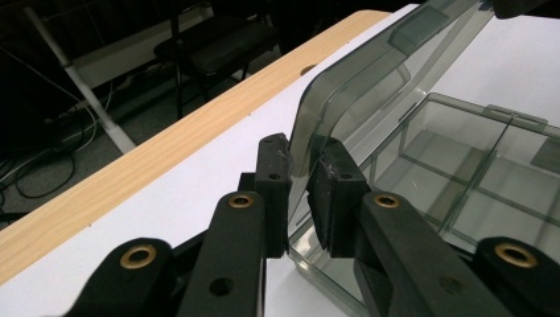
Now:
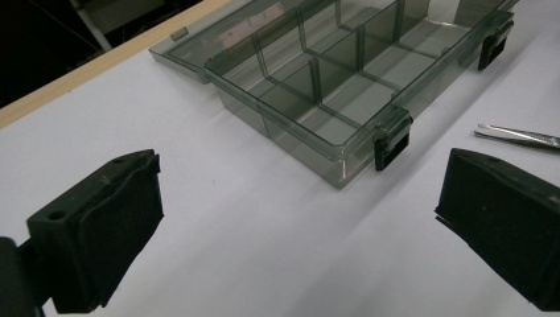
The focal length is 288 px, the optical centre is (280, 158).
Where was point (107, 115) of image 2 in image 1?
hidden
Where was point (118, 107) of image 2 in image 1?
hidden
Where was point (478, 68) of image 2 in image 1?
out of view
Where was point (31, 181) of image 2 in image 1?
out of view
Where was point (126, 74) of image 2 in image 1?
[159, 201]
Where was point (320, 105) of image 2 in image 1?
hidden
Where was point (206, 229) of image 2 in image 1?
out of view
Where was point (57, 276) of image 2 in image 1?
on the gripper
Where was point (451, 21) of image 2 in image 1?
[526, 156]
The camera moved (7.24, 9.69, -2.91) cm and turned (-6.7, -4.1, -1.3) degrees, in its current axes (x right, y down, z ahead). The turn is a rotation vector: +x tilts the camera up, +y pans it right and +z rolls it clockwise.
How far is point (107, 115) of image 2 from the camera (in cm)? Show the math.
Match in image 1: hidden, so can't triangulate
Depth by eye ≈ 26.7 cm
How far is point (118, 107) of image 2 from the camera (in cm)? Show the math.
Match in image 1: hidden, so can't triangulate
Depth by eye ≈ 27.2 cm
